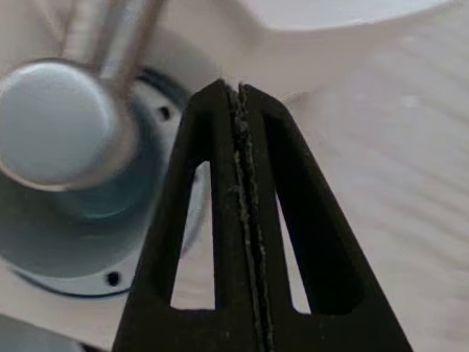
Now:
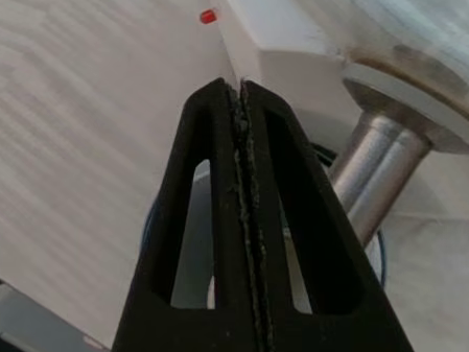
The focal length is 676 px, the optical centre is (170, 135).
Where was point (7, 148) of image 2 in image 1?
out of view
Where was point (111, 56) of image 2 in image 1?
out of view
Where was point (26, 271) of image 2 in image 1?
out of view
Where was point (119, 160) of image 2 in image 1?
out of view
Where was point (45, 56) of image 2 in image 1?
out of view
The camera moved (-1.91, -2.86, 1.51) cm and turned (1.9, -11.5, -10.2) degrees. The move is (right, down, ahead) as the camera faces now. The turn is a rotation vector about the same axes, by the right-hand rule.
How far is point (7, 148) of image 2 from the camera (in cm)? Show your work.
Same point in image 1: out of view, so can't triangulate
Depth ≈ 40.4 cm
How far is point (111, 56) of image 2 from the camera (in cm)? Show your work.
Same point in image 1: out of view, so can't triangulate
Depth ≈ 40.0 cm
